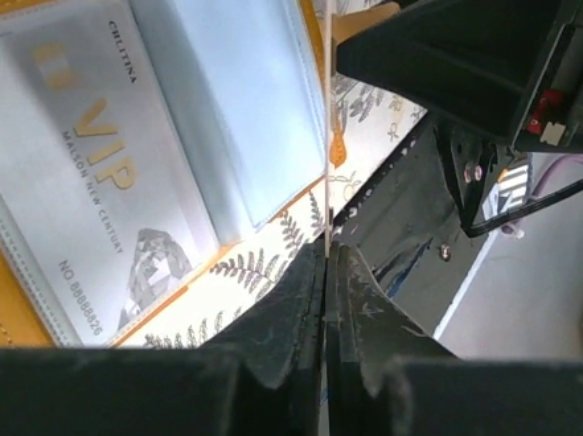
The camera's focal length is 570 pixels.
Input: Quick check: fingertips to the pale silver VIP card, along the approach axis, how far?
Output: 2.6 cm.
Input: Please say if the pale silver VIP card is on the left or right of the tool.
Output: Left.
